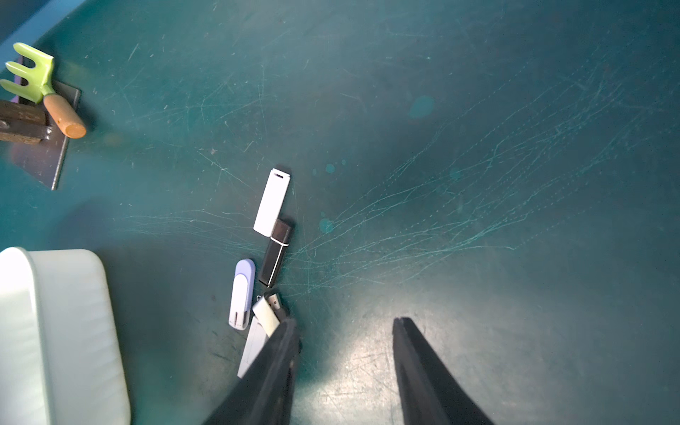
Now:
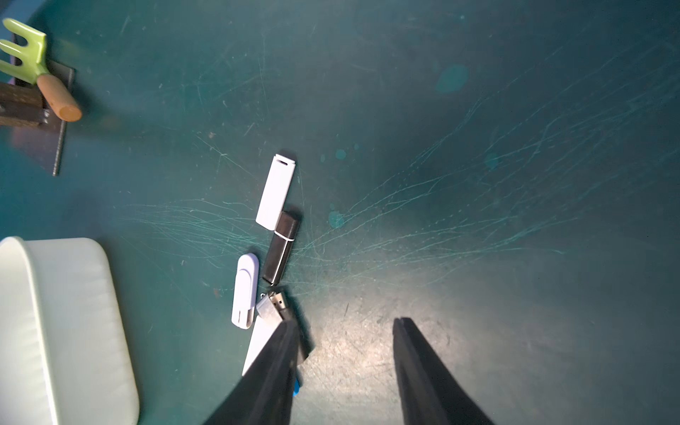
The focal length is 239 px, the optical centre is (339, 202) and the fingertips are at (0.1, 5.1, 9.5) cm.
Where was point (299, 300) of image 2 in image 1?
[293, 300]
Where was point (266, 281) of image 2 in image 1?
[262, 283]
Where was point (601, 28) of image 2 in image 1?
[532, 70]
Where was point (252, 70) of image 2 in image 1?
[252, 95]
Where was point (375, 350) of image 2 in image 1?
[362, 343]
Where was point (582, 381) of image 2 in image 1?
[534, 358]
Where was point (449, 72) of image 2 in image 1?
[420, 101]
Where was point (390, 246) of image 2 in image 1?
[373, 248]
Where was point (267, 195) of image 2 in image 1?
[264, 205]
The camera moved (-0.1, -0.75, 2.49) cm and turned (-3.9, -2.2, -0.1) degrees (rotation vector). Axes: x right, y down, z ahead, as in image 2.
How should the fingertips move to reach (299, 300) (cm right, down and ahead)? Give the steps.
Same point in image 1: (293, 300)
Lens distortion: small
Without the rotation = (293, 300) rotated by (3.9, 2.2, 0.1) degrees = (303, 281)
Shift in y = 281 - 300 = -19 px
Pixels from centre = 281 - 202 = 79 px
Depth = (focal length · move down - pixels from centre · move ahead) / shift = (239 · (-0.75) - 79 · 2.49) / (-19) = (-179.25 - 196.71) / (-19) = -375.96 / (-19) = 19.8 cm
Right of the camera ≈ -3.3 cm
Down from the camera ≈ 7.6 cm
Offset = (right, down, depth) - fingertips = (-3.3, 7.6, 19.8) - (0.1, 5.1, 9.5) = (-3.4, 2.5, 10.3) cm
Between the fingers? no
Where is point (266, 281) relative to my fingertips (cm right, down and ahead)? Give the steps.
Same point in image 1: (262, 283)
Lens distortion: small
Without the rotation = (262, 283) rotated by (3.9, 2.2, 0.1) degrees = (273, 264)
Shift in y = 264 - 281 = -17 px
Pixels from centre = 264 - 202 = 62 px
Depth = (focal length · move down - pixels from centre · move ahead) / shift = (239 · (-0.75) - 62 · 2.49) / (-17) = (-179.25 - 154.38) / (-17) = -333.63 / (-17) = 19.6 cm
Right of the camera ≈ -6.0 cm
Down from the camera ≈ 6.0 cm
Offset = (right, down, depth) - fingertips = (-6.0, 6.0, 19.6) - (0.1, 5.1, 9.5) = (-6.1, 0.9, 10.1) cm
Between the fingers? no
